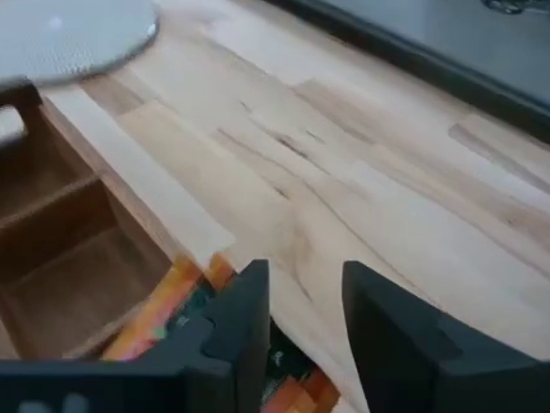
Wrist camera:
From the lens, point <161, 259> is about 18 cm away.
From the lens, point <381, 174> is about 28 cm away.
From the lens, point <535, 275> is about 23 cm away.
From the lens, point <236, 122> is about 31 cm away.
From the lens, point <366, 390> is about 9 cm away.
